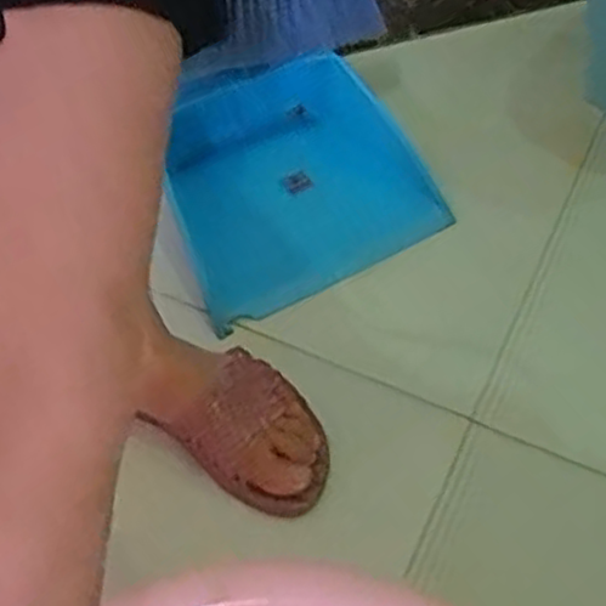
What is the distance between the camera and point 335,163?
0.815m

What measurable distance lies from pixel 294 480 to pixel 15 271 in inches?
17.11

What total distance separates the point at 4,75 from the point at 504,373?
0.547 metres

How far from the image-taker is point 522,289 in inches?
29.84

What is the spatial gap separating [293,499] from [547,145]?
462mm

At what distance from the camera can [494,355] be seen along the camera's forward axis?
69.9 cm

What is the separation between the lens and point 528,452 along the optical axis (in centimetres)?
65.2

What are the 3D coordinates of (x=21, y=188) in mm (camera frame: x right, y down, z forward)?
(-74, -30, 217)

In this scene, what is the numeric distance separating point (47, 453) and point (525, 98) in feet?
2.565

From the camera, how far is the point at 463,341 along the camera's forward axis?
2.332ft

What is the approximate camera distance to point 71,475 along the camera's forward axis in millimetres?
208

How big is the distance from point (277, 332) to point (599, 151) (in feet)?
1.257

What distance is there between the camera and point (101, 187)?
0.217 metres

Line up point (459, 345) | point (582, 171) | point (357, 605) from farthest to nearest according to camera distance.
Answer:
point (582, 171), point (459, 345), point (357, 605)

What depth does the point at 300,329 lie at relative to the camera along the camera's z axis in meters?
0.722

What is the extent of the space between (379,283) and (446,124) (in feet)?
0.753

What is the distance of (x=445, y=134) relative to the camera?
871 millimetres

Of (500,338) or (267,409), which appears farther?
(500,338)

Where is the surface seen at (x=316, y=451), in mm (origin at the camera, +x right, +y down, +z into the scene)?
(11, 107, 637)

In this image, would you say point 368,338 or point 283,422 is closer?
point 283,422

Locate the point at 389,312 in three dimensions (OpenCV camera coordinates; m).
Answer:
(0.077, 0.007, 0.739)

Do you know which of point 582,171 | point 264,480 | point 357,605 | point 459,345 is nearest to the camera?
point 357,605
